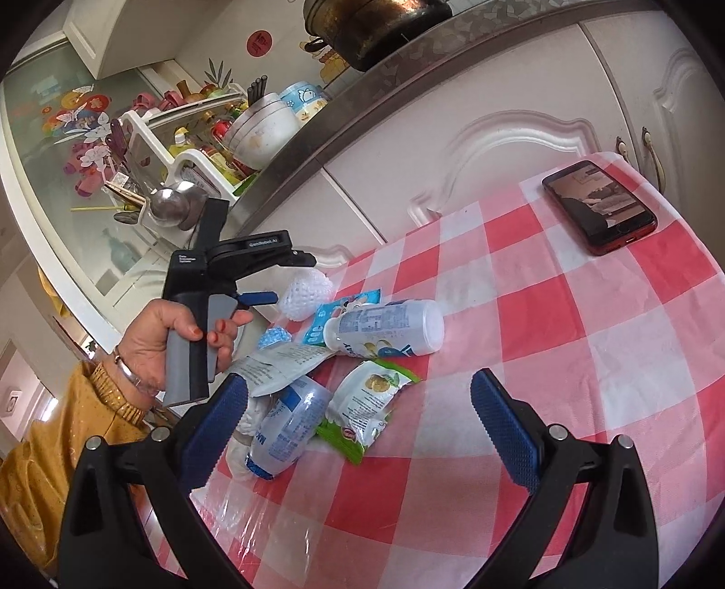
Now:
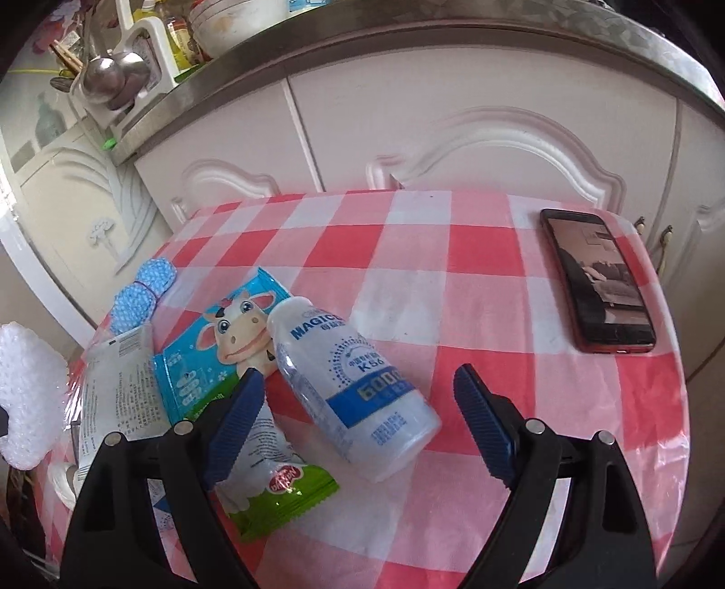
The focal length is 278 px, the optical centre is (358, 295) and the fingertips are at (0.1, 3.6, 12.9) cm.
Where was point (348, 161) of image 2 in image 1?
[394, 211]
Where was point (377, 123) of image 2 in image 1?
[401, 175]
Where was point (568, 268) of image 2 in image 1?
[571, 208]
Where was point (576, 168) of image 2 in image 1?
[547, 134]
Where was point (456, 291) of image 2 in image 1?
[499, 262]
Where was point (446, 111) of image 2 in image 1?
[443, 143]
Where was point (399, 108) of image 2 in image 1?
[410, 157]
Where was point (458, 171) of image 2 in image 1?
[473, 183]
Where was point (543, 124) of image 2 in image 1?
[508, 116]
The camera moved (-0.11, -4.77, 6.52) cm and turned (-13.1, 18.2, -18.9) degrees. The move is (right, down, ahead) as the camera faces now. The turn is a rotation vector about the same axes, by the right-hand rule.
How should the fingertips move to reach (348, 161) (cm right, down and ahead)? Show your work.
In image 1: (394, 211)
Lens distortion: too large to triangulate
Estimated depth ~ 27.7 cm
Right of the camera ~ -1.1 cm
Down from the camera ~ -14.6 cm
Offset = (right, down, depth) - fingertips = (-1.1, -14.6, 27.7) - (0.1, 3.6, 12.9) = (-1.2, -18.2, 14.8) cm
Would the fingertips close on that exact spot? no
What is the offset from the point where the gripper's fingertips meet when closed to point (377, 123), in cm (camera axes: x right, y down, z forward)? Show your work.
In image 1: (401, 175)
Lens distortion: too large to triangulate
Estimated depth ~ 23.4 cm
Right of the camera ~ 1.8 cm
Down from the camera ~ -16.8 cm
Offset = (right, down, depth) - fingertips = (1.8, -16.8, 23.4) - (0.1, 3.6, 12.9) = (1.7, -20.4, 10.5) cm
Would the fingertips close on that exact spot? no
